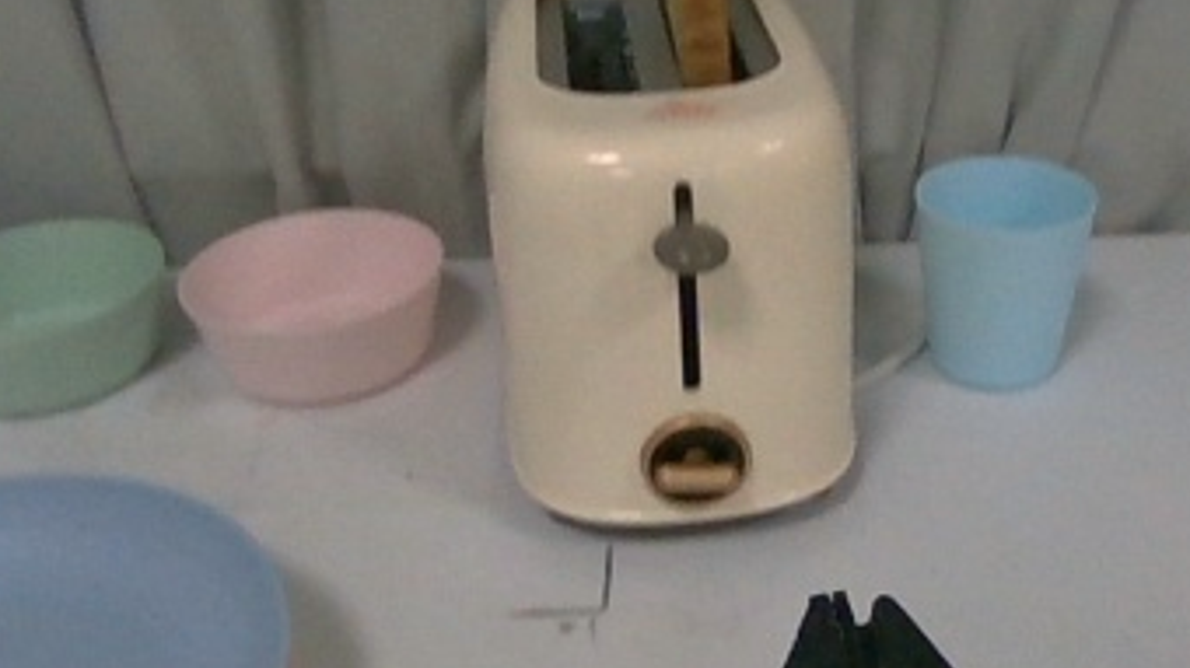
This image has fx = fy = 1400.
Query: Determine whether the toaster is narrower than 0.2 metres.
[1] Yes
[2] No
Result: [1]
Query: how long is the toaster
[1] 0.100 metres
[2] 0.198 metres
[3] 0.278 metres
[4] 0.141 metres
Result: [2]
